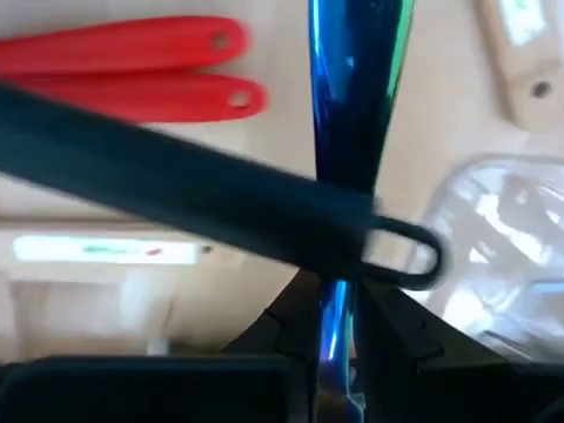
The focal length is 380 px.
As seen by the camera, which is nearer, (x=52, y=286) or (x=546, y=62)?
(x=546, y=62)

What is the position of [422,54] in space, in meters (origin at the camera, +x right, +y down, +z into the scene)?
(0.059, -0.066, 0.157)

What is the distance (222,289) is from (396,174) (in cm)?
10.9

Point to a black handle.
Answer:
(155,189)

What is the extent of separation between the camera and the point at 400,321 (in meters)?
0.070

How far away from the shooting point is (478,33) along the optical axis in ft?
0.513

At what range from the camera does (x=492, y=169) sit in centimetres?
19.6

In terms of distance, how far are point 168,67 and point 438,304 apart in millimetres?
216

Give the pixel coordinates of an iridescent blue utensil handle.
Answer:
(354, 82)

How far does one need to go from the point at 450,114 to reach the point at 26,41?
16.9cm

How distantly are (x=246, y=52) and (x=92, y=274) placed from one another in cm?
12.5

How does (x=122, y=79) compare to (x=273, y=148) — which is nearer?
(x=122, y=79)

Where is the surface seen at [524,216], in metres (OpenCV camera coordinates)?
(0.145, 0.003, 0.219)

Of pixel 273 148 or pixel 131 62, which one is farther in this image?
pixel 273 148

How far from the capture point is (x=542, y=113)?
172 mm

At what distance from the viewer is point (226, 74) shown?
0.482 feet

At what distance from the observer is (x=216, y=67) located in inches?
5.70

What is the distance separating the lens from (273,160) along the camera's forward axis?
17.0 cm

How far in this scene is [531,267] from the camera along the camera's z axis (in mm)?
248
